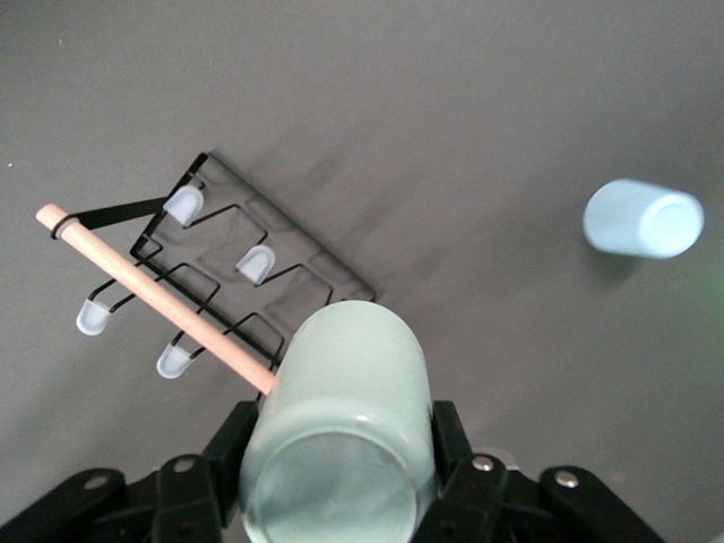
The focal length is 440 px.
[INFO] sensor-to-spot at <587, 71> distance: 43 cm
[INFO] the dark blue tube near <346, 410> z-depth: No dark blue tube in this image
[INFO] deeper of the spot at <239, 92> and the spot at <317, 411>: The spot at <239, 92>
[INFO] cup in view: Yes
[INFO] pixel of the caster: Not visible
